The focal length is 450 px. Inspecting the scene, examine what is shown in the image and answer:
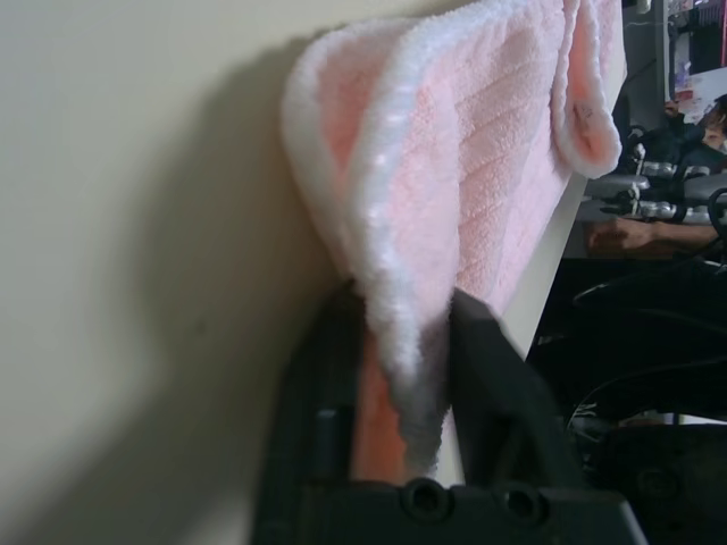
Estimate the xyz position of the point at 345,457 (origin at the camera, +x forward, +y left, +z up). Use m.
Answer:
(0.076, 0.003, -0.031)

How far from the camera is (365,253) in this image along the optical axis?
96mm

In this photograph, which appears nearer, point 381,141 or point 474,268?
point 381,141

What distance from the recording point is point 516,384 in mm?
84

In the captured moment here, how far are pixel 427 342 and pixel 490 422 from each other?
0.026 metres

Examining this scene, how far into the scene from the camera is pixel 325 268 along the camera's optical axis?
12.0 cm

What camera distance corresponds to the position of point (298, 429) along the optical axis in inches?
2.97

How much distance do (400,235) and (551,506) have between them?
6.0cm

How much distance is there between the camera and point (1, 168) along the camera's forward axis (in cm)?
6.6

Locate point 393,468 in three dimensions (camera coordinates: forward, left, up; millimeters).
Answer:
(98, -7, -42)

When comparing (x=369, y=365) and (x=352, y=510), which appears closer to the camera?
(x=352, y=510)

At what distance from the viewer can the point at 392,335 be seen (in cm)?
9.6

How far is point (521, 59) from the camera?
0.155m

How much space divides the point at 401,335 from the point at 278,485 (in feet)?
0.134

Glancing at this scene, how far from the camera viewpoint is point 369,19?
13.6cm

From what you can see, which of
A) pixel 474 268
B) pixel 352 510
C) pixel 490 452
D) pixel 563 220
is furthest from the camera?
pixel 563 220

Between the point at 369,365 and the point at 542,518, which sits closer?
the point at 542,518

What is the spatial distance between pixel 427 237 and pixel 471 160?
0.048 metres

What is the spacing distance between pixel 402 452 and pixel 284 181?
68mm

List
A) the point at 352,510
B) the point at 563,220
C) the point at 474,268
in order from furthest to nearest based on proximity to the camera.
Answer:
the point at 563,220 > the point at 474,268 > the point at 352,510

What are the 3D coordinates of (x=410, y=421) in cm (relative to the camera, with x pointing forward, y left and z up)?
(9.6, -1.0, -3.1)

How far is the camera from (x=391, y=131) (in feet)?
0.314
